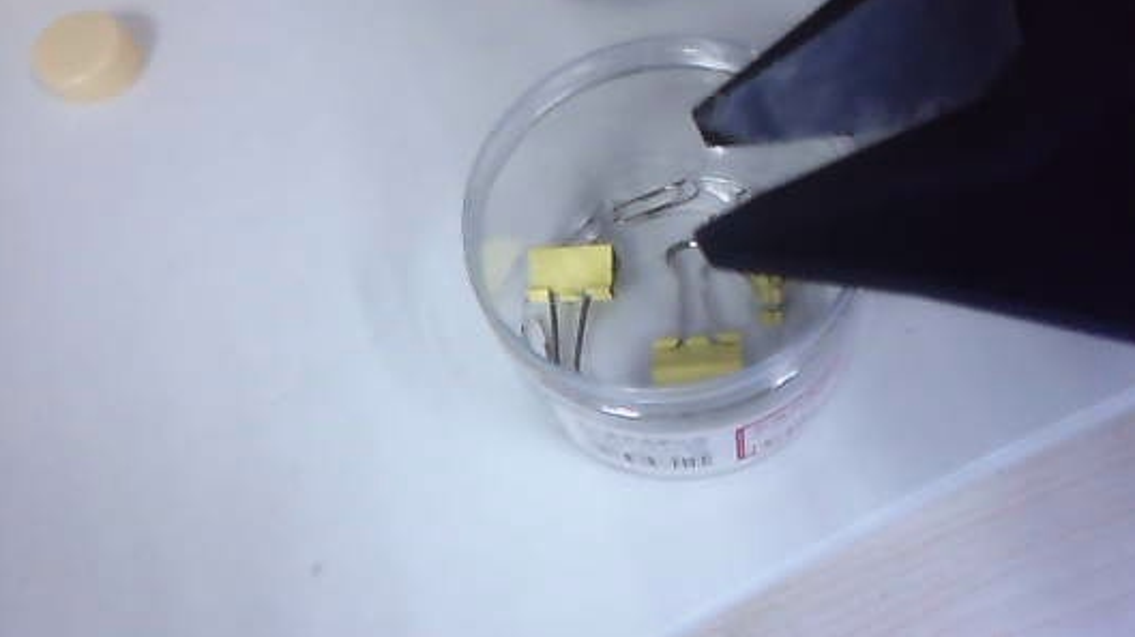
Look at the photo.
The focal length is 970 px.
- To grasp the cream disc at (86, 52), what opening width is needed? No need to be exact.
- 0.03 metres
- dist the cream disc at (86, 52) to the box at (494, 191)? No need to be exact.
- 0.19 metres
